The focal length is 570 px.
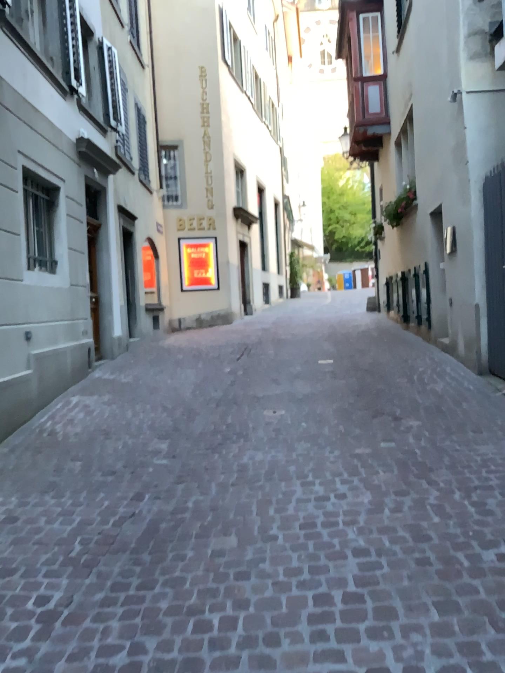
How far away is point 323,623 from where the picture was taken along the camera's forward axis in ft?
6.60

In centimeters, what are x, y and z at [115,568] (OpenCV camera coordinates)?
(-61, 108, 256)

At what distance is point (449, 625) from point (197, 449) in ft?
8.34

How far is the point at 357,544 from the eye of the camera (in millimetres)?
2553

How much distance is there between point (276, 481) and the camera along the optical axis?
3449 mm

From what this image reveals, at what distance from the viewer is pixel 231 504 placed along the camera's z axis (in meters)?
3.16

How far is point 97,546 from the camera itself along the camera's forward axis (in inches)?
109

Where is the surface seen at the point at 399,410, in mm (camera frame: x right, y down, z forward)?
(1267, 692, 4824)

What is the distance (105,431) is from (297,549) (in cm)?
266

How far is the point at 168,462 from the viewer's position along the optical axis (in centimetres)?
397

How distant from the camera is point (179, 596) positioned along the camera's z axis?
2.28 metres

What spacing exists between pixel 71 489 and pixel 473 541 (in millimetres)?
2339

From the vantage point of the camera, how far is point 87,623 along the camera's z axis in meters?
2.17

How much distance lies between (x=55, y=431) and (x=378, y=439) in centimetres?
269

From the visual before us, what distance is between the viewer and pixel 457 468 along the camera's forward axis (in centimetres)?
338

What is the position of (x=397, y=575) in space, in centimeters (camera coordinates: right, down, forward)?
(58, 99, 227)
